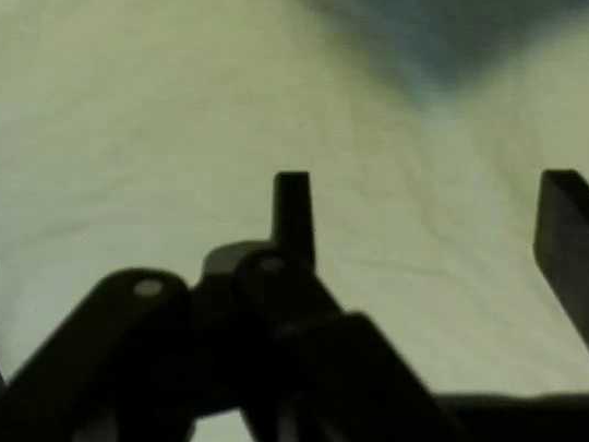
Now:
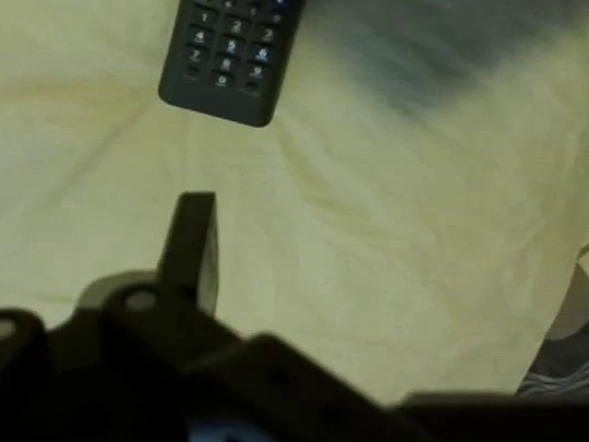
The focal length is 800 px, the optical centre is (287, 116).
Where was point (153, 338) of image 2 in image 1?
on the gripper
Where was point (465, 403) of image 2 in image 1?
on the gripper
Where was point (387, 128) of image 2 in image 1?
out of view
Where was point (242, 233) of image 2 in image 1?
out of view
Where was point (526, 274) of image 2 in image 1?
out of view
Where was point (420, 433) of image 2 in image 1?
on the gripper
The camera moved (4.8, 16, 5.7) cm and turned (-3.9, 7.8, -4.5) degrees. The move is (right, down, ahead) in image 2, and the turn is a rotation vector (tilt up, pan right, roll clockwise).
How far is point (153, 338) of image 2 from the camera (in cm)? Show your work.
Same point in image 1: it moves with the camera, so can't triangulate
Estimated depth ≈ 10.7 cm
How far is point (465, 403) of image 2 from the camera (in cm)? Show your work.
Same point in image 1: it moves with the camera, so can't triangulate
Estimated depth ≈ 9.8 cm
